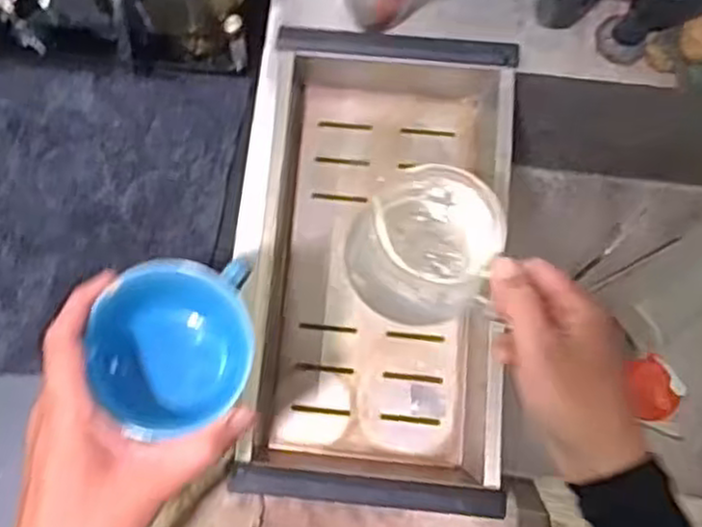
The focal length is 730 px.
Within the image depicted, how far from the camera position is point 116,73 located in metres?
0.619

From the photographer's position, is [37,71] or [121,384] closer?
[121,384]

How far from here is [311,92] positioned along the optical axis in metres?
0.670

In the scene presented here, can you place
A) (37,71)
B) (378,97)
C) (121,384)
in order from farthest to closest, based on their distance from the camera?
(378,97) → (37,71) → (121,384)

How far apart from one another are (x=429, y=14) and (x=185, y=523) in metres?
0.462

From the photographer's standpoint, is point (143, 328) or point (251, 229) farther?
point (251, 229)

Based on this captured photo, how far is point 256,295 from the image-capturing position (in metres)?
0.582

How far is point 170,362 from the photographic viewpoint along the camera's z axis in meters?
0.440

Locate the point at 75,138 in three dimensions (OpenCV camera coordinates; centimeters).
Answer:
(-23.4, -10.6, 60.2)

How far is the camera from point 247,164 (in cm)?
60.9

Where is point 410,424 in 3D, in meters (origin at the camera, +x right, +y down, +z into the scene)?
(0.048, 0.133, 0.622)

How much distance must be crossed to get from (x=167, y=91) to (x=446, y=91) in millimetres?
251

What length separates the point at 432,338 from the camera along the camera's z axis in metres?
0.634

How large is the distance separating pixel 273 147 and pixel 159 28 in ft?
0.443

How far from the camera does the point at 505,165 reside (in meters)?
0.613

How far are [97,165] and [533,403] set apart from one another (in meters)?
0.393

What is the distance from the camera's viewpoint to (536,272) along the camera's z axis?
44.7 cm

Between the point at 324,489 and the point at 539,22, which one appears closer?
the point at 324,489

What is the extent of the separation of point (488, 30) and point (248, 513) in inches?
17.41

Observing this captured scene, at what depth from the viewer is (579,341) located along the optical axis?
0.424 meters

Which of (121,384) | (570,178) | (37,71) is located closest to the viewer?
(121,384)

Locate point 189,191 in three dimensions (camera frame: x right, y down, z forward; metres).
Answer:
(-0.135, -0.060, 0.599)

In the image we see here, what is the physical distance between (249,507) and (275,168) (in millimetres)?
268
